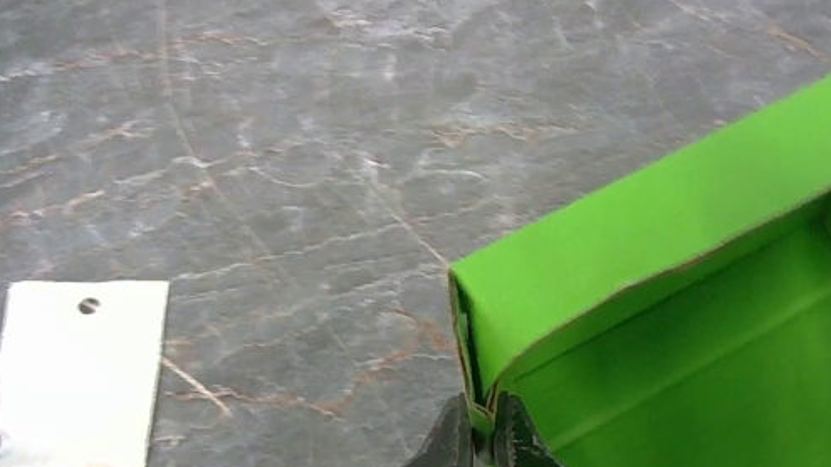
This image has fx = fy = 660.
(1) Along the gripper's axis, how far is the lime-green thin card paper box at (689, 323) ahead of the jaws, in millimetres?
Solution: 45
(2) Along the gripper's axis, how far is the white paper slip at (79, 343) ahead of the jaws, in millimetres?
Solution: 43
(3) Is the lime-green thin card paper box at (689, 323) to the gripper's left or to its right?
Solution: right
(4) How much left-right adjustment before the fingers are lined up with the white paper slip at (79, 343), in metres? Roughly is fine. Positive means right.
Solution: -0.12
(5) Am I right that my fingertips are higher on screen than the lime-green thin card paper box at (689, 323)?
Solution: no
